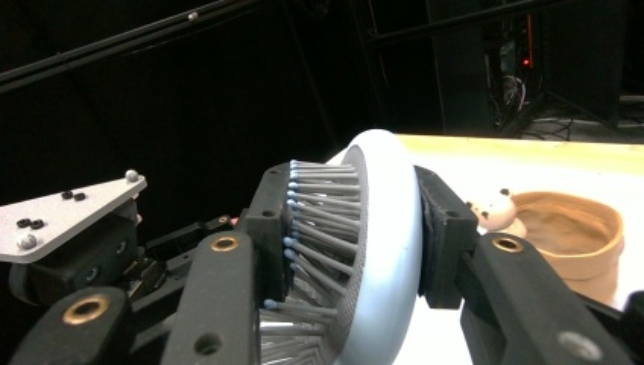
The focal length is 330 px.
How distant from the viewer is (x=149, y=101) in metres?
1.01

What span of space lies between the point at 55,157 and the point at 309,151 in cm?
89.0

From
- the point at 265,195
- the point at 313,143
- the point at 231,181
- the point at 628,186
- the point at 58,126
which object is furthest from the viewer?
the point at 313,143

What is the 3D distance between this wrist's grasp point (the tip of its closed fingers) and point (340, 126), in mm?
1481

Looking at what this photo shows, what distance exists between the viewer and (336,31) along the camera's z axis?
1.44 meters

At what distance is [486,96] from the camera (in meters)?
1.51

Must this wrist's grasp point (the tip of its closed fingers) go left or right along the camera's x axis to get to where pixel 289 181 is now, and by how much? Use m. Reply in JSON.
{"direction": "left", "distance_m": 0.019}

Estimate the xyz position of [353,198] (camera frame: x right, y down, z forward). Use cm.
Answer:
(0.9, 0.5, 9.7)

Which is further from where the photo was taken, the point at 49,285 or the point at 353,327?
the point at 49,285

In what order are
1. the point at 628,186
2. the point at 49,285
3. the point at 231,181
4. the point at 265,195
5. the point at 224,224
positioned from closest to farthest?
the point at 265,195 → the point at 49,285 → the point at 224,224 → the point at 628,186 → the point at 231,181

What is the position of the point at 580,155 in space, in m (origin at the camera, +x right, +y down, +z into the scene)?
(0.318, -0.032, 0.401)

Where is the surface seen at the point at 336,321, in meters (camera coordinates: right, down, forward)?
(0.004, 0.035, 0.082)

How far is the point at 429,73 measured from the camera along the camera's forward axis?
4.474 feet

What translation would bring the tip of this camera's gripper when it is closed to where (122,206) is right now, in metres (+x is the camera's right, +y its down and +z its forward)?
(-0.120, 0.007, 0.070)

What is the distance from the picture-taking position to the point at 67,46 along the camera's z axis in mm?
878

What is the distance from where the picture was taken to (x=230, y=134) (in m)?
1.21

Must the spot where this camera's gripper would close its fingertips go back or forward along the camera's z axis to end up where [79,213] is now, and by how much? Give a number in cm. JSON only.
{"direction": "forward", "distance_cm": 4.6}

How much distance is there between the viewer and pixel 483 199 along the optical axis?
0.22 meters

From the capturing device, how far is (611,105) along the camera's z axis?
53.06 inches

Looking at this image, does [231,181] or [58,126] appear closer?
[58,126]

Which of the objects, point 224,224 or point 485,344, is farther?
point 224,224

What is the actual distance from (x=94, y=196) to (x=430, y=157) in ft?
1.48

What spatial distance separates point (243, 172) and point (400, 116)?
800mm

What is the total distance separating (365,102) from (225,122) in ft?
2.31

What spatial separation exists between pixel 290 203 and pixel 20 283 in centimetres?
13.2

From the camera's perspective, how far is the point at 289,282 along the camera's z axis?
0.09 metres

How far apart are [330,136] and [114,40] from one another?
0.90 meters
